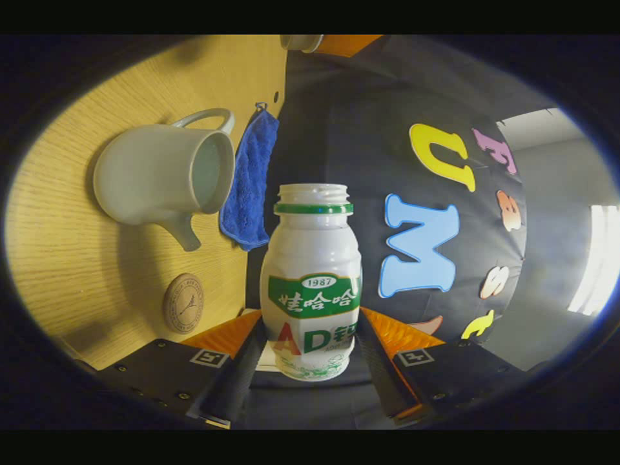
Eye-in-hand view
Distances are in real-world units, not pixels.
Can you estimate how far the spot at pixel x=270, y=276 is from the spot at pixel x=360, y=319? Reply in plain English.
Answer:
The segment joining the spot at pixel x=360, y=319 and the spot at pixel x=270, y=276 has a length of 7.3 centimeters.
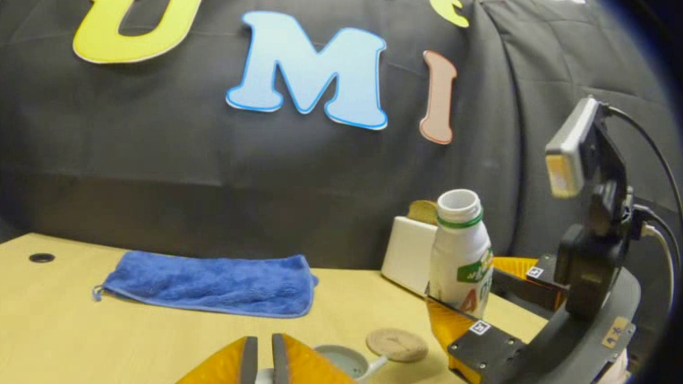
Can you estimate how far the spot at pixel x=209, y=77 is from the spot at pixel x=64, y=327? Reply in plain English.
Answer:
The segment joining the spot at pixel x=64, y=327 and the spot at pixel x=209, y=77 has a length of 61.8 centimeters.
